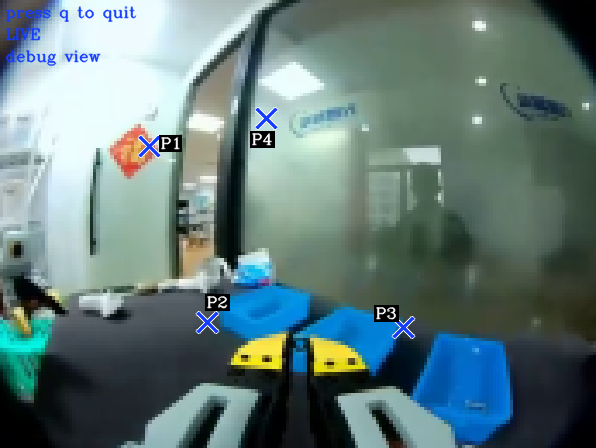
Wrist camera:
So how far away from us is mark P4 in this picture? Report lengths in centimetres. 75.3 centimeters
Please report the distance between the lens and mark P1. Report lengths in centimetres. 128.9 centimeters
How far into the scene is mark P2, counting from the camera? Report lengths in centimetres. 36.9 centimeters
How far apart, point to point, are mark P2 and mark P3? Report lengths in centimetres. 40.5 centimeters
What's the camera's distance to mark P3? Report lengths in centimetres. 36.3 centimeters
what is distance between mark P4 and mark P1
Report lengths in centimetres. 120.3 centimeters
